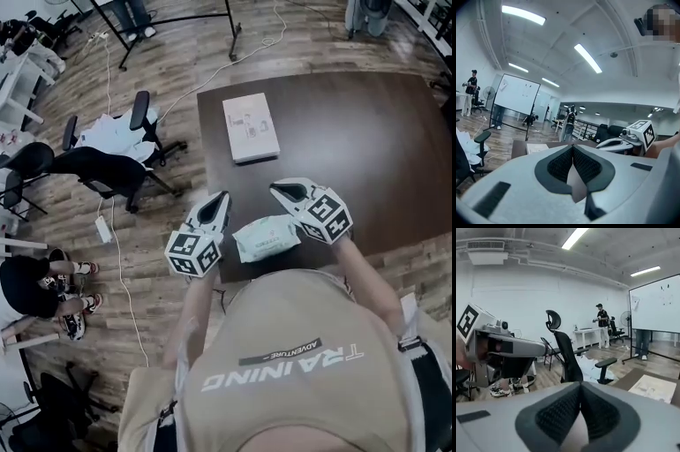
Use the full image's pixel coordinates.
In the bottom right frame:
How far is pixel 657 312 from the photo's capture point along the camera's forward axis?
135.7 cm

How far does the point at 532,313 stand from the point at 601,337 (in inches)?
104.02

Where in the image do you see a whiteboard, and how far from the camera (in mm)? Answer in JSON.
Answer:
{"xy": [657, 304], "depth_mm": 1328}

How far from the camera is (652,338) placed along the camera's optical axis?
12.264 feet

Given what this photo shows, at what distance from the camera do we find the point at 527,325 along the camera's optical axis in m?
2.978

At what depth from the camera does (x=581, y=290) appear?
3.685m

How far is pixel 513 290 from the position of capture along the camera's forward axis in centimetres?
267.8

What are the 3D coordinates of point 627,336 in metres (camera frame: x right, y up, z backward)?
(3.156, 0.150, -4.949)

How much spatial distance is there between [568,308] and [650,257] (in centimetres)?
401.2

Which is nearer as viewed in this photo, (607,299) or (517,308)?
(517,308)

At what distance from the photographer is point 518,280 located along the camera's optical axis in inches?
105.99

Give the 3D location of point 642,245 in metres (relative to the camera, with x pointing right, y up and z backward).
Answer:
(2.551, 3.374, -2.209)

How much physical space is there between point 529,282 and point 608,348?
349.6 cm

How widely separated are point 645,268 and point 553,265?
4236mm

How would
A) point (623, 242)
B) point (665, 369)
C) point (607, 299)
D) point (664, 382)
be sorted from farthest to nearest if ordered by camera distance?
point (607, 299) → point (623, 242) → point (665, 369) → point (664, 382)

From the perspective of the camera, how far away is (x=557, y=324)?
87.0 centimetres

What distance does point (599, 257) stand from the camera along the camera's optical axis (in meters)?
3.342

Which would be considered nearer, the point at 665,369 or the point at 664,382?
the point at 664,382
